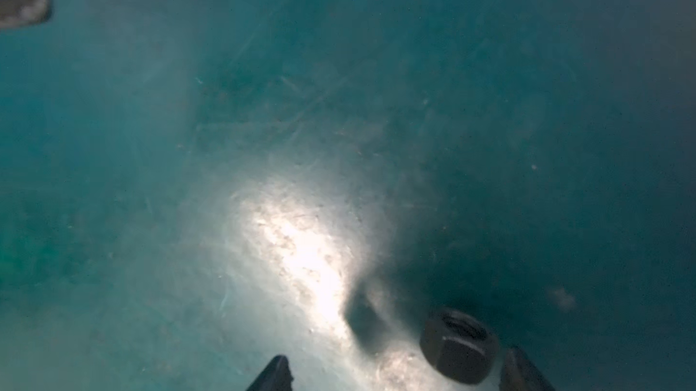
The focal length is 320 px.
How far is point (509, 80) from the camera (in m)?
0.106
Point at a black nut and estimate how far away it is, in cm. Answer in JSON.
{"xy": [458, 342], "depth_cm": 9.4}
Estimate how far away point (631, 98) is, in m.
0.100
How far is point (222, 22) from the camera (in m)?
0.126
